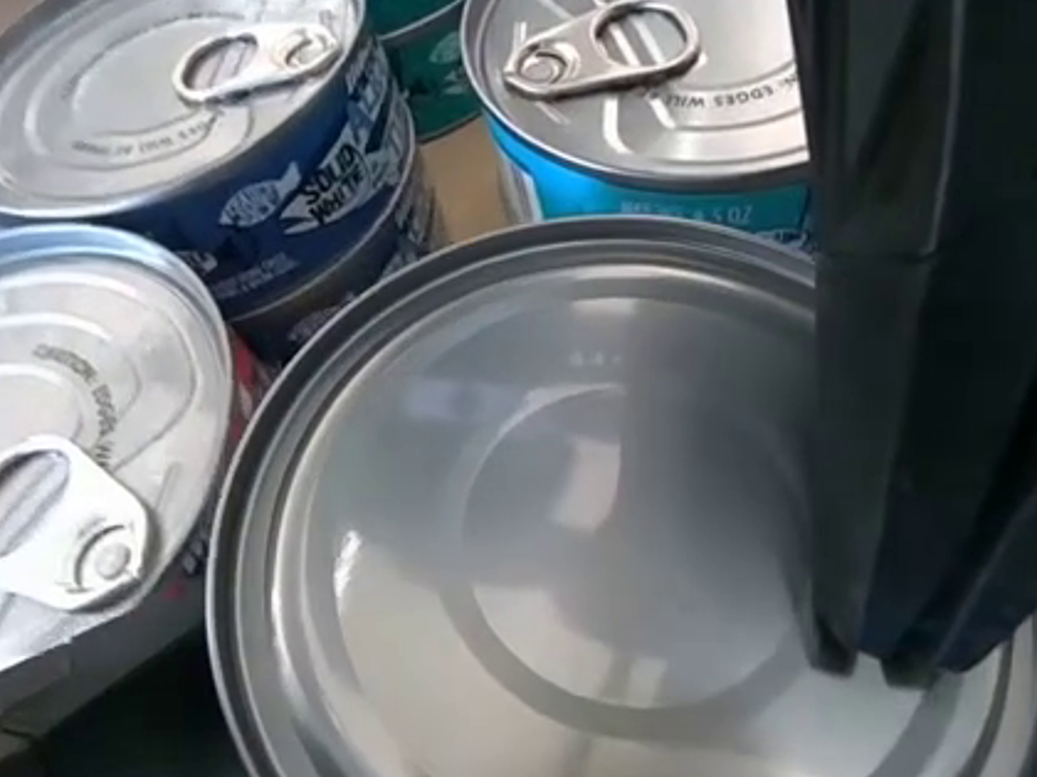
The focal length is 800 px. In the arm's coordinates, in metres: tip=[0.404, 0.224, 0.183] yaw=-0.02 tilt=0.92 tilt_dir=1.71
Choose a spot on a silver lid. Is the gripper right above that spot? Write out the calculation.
Silver lid: at (97, 109)
Spot straight below the gripper: (619, 576)
Gap right in the image: about -0.088 m
Gap up in the image: about 0.084 m
Image right, in the arm's axes = (cos(yaw), sin(yaw)) = (cos(-0.02), sin(-0.02)) = (1.000, -0.020)
Image up, in the arm's axes = (-sin(yaw), cos(yaw)) = (0.020, 1.000)
Move = gap right * image right + gap up * image up = -0.088 * (1.000, -0.020) + 0.084 * (0.020, 1.000) = (-0.086, 0.086) m
Goal = tip + move = (0.404, 0.224) + (-0.086, 0.086) = (0.318, 0.310) m
Distance to move = sqrt((-0.086)^2 + 0.086^2) = 0.122 m
Lined up (within 0.02 m)? 0.122 >= 0.02, so no
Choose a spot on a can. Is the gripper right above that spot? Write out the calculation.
Can: at (529, 699)
Spot straight below the gripper: (619, 576)
Gap right in the image: about -0.009 m
Gap up in the image: about -0.021 m
Image right, in the arm's axes = (cos(yaw), sin(yaw)) = (cos(-0.02), sin(-0.02)) = (1.000, -0.020)
Image up, in the arm's axes = (-sin(yaw), cos(yaw)) = (0.020, 1.000)
Move = gap right * image right + gap up * image up = -0.009 * (1.000, -0.020) + (-0.021) * (0.020, 1.000) = (-0.009, -0.021) m
Goal = tip + move = (0.404, 0.224) + (-0.009, -0.021) = (0.395, 0.203) m
Distance to move = sqrt((-0.009)^2 + (-0.021)^2) = 0.023 m
Lined up (within 0.02 m)? 0.023 >= 0.02, so no
